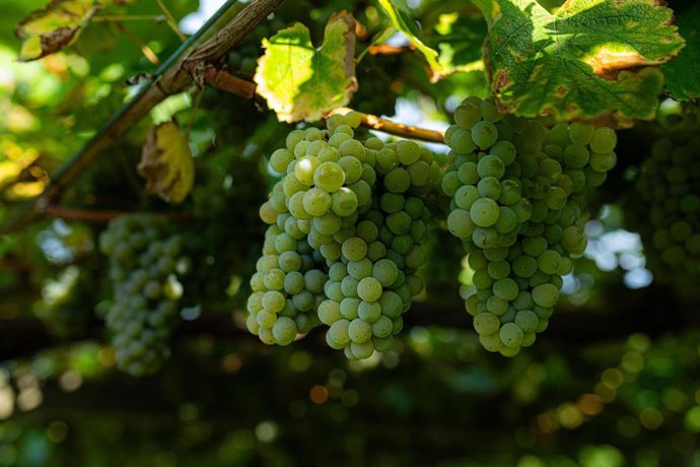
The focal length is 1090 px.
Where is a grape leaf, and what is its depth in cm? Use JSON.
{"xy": [308, 70], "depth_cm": 71.2}
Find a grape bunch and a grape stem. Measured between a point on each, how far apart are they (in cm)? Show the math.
Grape bunch: at (519, 213), depth ≈ 63.2 cm
Grape stem: at (367, 119), depth ≈ 72.1 cm
Gap in the image plane ≈ 10.8 cm
Depth gap = 72.1 − 63.2 = 8.9 cm
Total distance = √(gap in the image plane² + depth gap²) = √(10.8² + 8.9²) = 14.0 cm
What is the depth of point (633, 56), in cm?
60.5
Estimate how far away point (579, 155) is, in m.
0.68
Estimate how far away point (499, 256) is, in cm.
66.1
